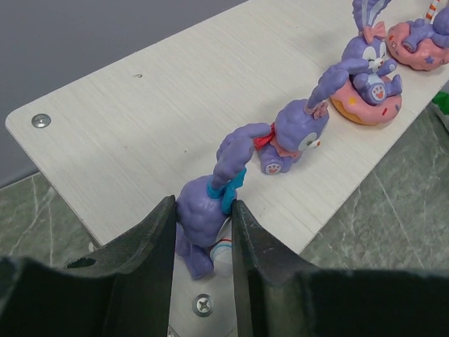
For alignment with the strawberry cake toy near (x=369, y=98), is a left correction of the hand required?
no
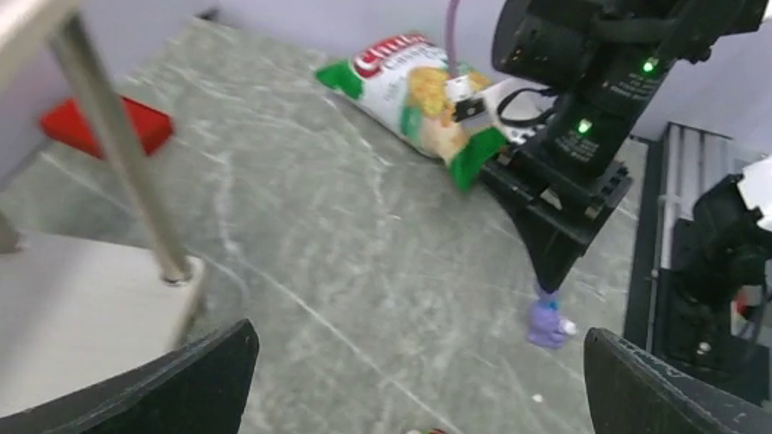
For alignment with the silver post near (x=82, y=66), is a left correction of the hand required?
yes
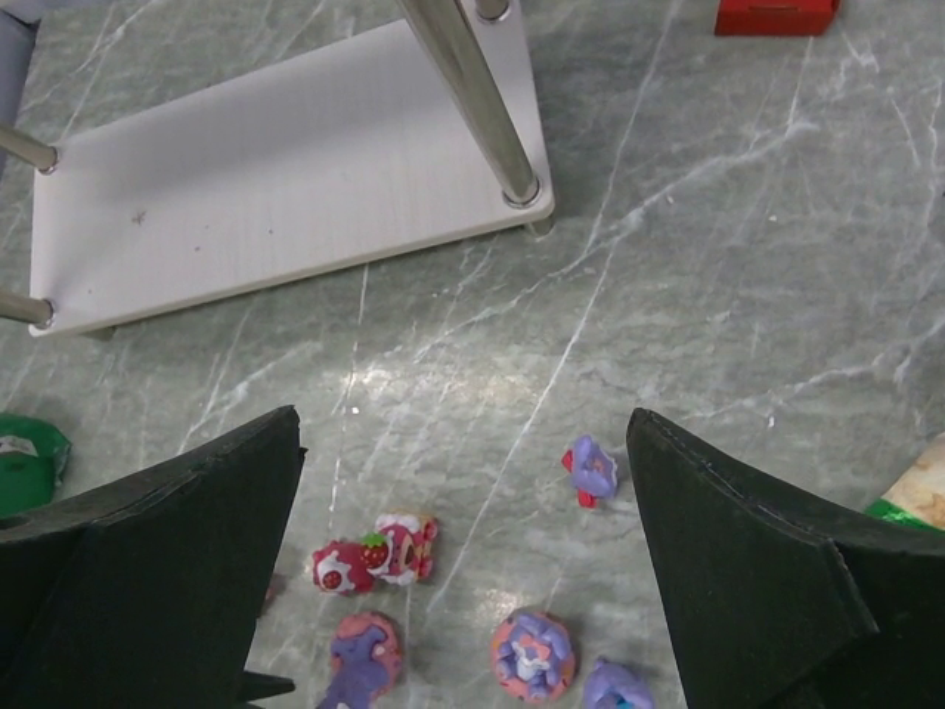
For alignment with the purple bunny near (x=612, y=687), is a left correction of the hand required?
no
